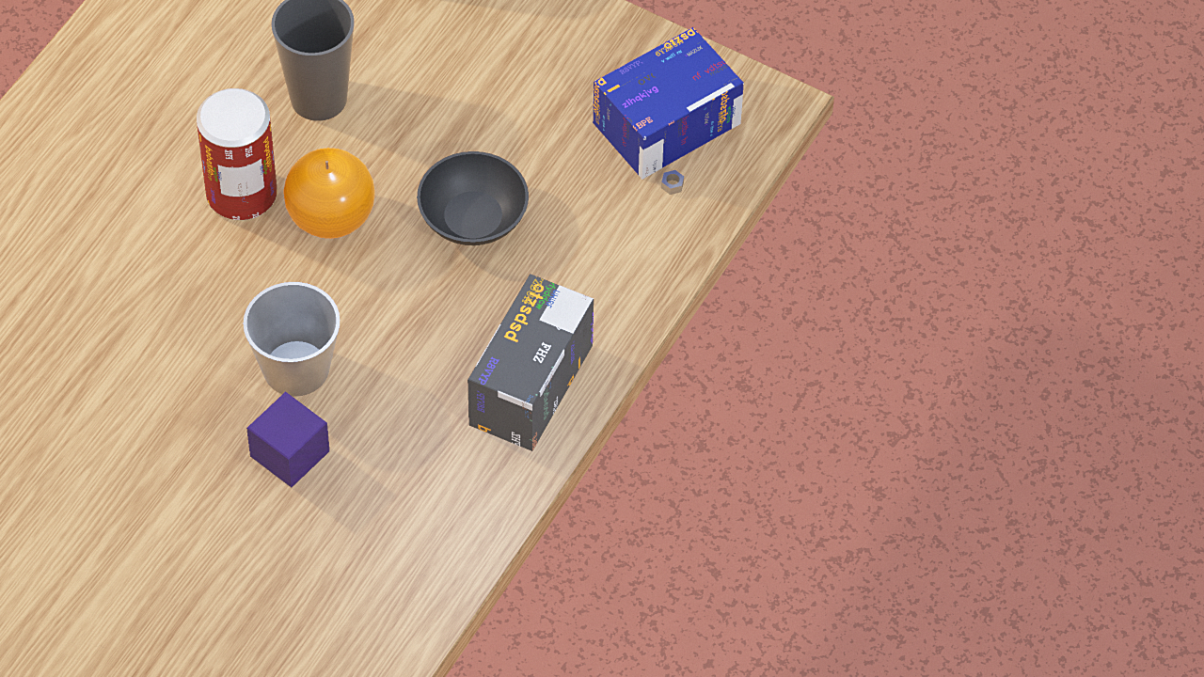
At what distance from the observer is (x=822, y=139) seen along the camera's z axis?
457.1 centimetres

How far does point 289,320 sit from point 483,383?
0.671ft

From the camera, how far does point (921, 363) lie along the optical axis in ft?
14.393

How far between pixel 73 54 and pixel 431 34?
0.341 meters

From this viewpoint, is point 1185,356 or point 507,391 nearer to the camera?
point 507,391

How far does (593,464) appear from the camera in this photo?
430.0 centimetres

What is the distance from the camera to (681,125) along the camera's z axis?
11.014ft

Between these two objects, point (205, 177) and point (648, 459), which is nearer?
point (205, 177)

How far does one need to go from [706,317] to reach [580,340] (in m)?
1.196

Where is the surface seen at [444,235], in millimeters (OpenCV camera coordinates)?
(-143, -94, 3307)

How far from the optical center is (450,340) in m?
3.283

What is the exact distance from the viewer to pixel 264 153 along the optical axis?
10.783ft

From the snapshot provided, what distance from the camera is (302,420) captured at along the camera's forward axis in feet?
10.415

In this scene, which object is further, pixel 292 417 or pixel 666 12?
pixel 666 12

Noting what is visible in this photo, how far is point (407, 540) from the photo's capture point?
3.167 m

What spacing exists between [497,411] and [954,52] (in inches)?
63.69

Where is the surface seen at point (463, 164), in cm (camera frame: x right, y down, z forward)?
(-12.9, -16.2, 336.4)
